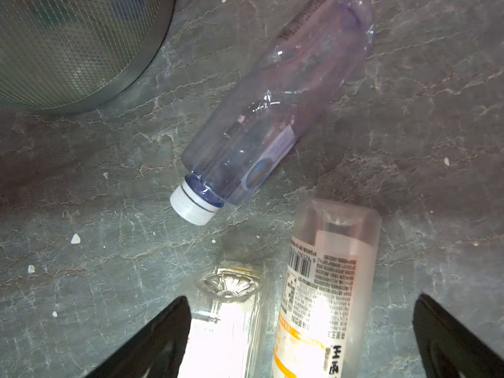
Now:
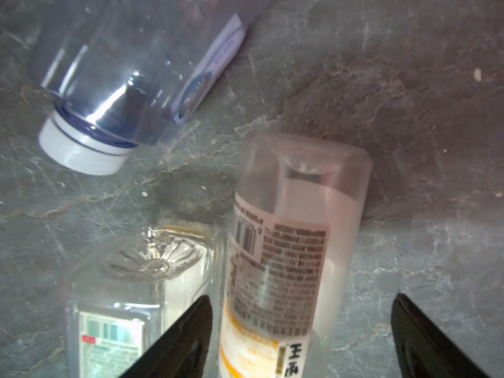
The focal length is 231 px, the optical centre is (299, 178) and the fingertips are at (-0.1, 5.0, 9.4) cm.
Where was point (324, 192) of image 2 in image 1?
[353, 236]
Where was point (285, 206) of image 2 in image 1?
[329, 244]
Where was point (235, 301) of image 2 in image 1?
[293, 314]
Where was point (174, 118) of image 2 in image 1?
[243, 187]
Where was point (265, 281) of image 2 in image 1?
[317, 295]
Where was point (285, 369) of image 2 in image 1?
[329, 367]
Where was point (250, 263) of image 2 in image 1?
[306, 283]
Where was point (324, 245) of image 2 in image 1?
[355, 270]
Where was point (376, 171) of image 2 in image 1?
[384, 226]
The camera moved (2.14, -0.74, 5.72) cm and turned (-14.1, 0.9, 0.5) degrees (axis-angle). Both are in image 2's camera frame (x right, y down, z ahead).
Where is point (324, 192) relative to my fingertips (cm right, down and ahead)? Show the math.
In image 1: (353, 236)
Lens distortion: small
Without the rotation = (353, 236) rotated by (14.1, -0.9, -0.5) degrees = (348, 177)
Parallax in x = 348 − 324 = 24 px
Pixels from centre = 348 − 299 = 49 px
Depth = (focal length × move right − pixels from centre × move ahead) ÷ parallax = (231 × 2.14 − 49 × 5.72) ÷ 24 = (494.34 − 280.28) ÷ 24 = 214.06 ÷ 24 = 8.9 cm
Right of the camera = (x − centre x) × depth ÷ focal length = (324 − 299) × 8.9 ÷ 231 = 1.0 cm
Down from the camera = (y − centre y) × depth ÷ focal length = (192 − 178) × 8.9 ÷ 231 = 0.5 cm
Offset = (right, down, depth) − fingertips = (1.0, 0.5, 8.9) − (-0.1, 5.0, 9.4) = (1.1, -4.5, -0.5) cm
Between the fingers? no
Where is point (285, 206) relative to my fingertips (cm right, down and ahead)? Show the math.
In image 1: (329, 244)
Lens distortion: small
Without the rotation = (329, 244) rotated by (14.1, -0.9, -0.5) degrees = (325, 185)
Parallax in x = 325 − 285 = 40 px
Pixels from centre = 325 − 299 = 26 px
Depth = (focal length × move right − pixels from centre × move ahead) ÷ parallax = (231 × 2.14 − 26 × 5.72) ÷ 40 = (494.34 − 148.72) ÷ 40 = 345.62 ÷ 40 = 8.6 cm
Right of the camera = (x − centre x) × depth ÷ focal length = (285 − 299) × 8.6 ÷ 231 = -0.5 cm
Down from the camera = (y − centre y) × depth ÷ focal length = (206 − 178) × 8.6 ÷ 231 = 1.0 cm
Offset = (right, down, depth) − fingertips = (-0.5, 1.0, 8.6) − (-0.1, 5.0, 9.4) = (-0.4, -4.0, -0.8) cm
Between the fingers? no
